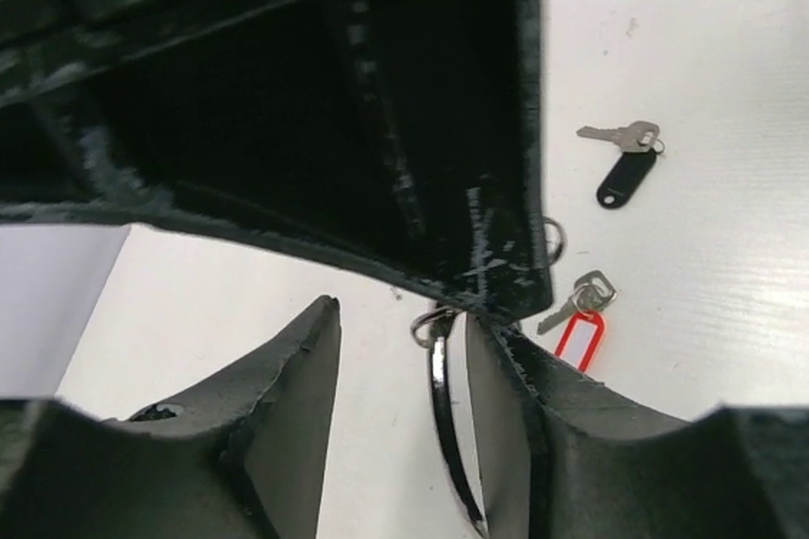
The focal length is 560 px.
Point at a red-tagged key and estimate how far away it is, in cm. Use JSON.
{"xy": [584, 330], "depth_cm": 33.1}
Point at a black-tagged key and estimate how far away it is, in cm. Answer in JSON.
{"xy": [623, 182], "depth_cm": 35.4}
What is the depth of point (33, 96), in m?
0.06
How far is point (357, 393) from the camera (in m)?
0.40
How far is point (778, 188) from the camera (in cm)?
30.7
